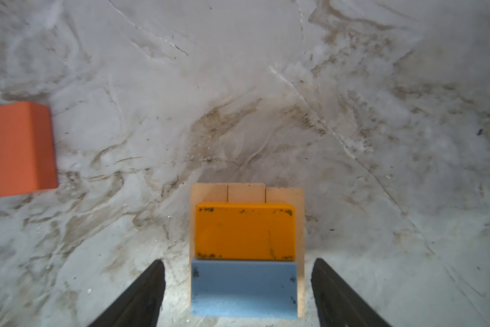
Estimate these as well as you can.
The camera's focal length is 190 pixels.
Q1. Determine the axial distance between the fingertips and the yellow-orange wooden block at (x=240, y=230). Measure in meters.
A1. The yellow-orange wooden block at (x=240, y=230): 0.02 meters.

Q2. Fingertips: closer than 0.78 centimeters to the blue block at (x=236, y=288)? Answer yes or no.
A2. no

